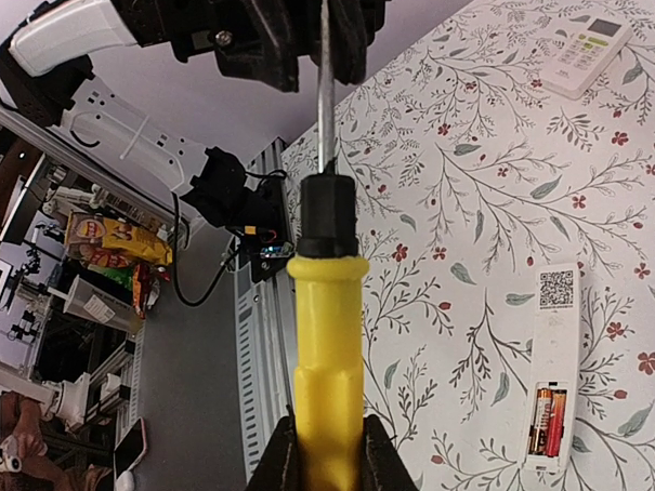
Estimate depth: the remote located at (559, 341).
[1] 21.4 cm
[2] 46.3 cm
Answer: 1
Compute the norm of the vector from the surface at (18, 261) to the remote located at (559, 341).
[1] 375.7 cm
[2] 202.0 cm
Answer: 1
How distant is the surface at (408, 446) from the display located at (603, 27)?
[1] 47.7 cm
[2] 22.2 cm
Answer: 1
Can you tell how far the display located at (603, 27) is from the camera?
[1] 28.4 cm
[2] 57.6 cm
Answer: 1
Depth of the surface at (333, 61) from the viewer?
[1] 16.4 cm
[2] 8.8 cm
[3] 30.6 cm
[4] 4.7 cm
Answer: 2
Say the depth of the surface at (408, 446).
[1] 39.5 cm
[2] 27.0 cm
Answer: 2
